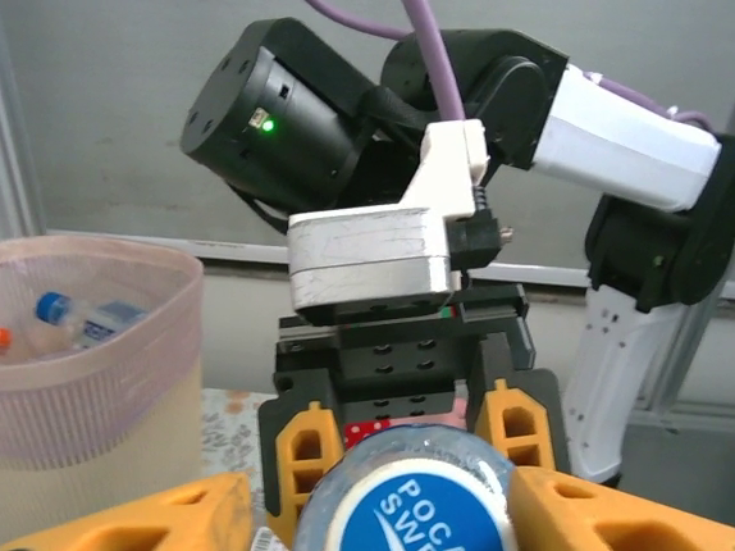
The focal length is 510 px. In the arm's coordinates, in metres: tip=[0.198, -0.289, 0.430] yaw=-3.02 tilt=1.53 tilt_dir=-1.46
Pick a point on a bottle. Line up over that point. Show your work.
Bottle: pixel (406, 531)
Where the gripper would land: (378, 495)
Gap right in the picture ≈ 0.005 m
Gap up in the picture ≈ -0.009 m
Picture right, in the arm's axes = (cos(yaw), sin(yaw)) = (cos(-3.02), sin(-3.02)) = (-0.993, -0.121)
Picture up, in the arm's axes = (-sin(yaw), cos(yaw)) = (0.121, -0.993)
Move = gap right × picture right + gap up × picture up = 0.005 × (-0.993, -0.121) + (-0.009) × (0.121, -0.993) = (-0.006, 0.008) m
New position = tip + move = (0.198, -0.289) + (-0.006, 0.008) = (0.192, -0.281) m
Distance to move = √((-0.006)² + 0.008²) = 0.010 m
Lined up already (within 0.02 m)? 0.010 < 0.02, so yes
